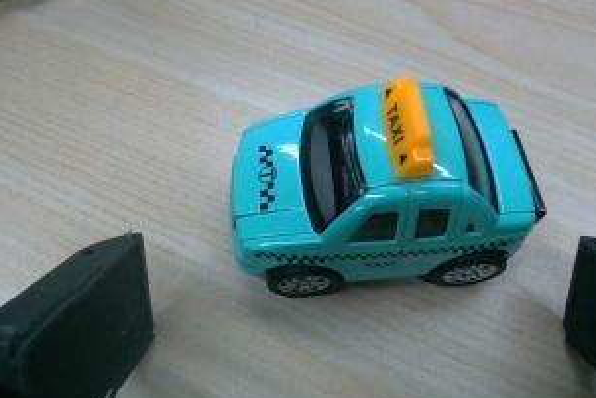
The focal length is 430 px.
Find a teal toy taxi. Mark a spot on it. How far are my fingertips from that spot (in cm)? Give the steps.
Where the fingertips would meet: at (351, 245), depth ≈ 11.2 cm
Teal toy taxi: at (386, 190), depth ≈ 7.7 cm
Ahead = object depth - fingertip depth = 7.7 - 11.2 = -3.5 cm
Right of the fingertips ≈ 0.3 cm
Down from the fingertips ≈ -1.2 cm
Total distance = √(ahead² + right² + down²) = √((-3.5)² + 0.3² + (-1.2)²) = 3.7 cm
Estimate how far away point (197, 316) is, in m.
0.10
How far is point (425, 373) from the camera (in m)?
0.09
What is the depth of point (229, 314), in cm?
9.9
